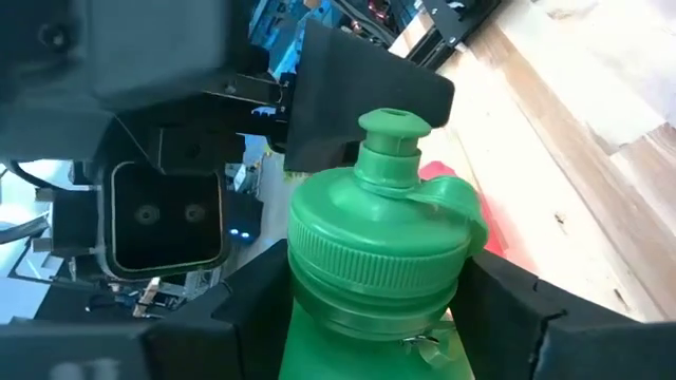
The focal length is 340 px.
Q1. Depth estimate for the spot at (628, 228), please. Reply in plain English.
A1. The camera sees the spot at (628, 228) at a depth of 257 mm.

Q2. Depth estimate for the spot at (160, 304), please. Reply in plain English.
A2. The camera sees the spot at (160, 304) at a depth of 3374 mm.

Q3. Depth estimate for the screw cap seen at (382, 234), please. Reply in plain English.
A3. The camera sees the screw cap seen at (382, 234) at a depth of 72 mm.

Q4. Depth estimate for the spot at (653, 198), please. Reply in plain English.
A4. The camera sees the spot at (653, 198) at a depth of 250 mm.

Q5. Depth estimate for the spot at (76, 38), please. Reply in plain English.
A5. The camera sees the spot at (76, 38) at a depth of 76 mm.

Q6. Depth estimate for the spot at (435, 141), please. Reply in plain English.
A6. The camera sees the spot at (435, 141) at a depth of 483 mm.

